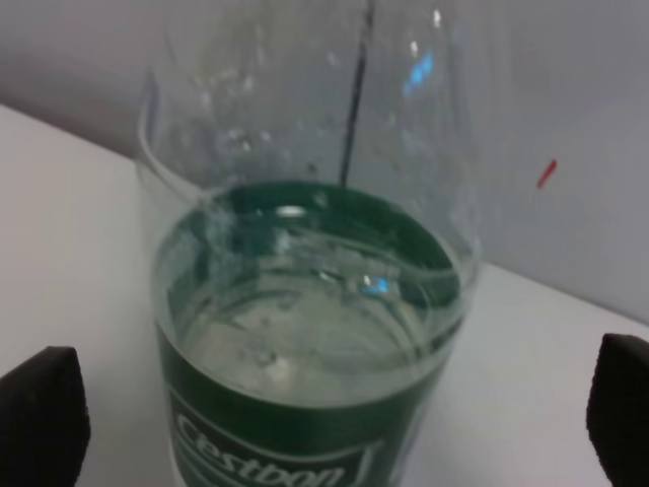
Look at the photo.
> Which sits closer to the camera, the spot at (x=62, y=250) or the spot at (x=590, y=57), in this frame?
It looks like the spot at (x=590, y=57) is nearer.
> Which sits closer to the camera, the spot at (x=33, y=19) or the spot at (x=309, y=47), in this frame?
It looks like the spot at (x=309, y=47) is nearer.
> Which sits closer to the camera, the spot at (x=587, y=193) or the spot at (x=444, y=234), in this frame?
It looks like the spot at (x=587, y=193) is nearer.
> What's the depth of the spot at (x=126, y=232) in this frame?
8.7 inches.
> Give an estimate of the distance between the spot at (x=444, y=234) and the spot at (x=309, y=47).
About 3.6 inches apart.
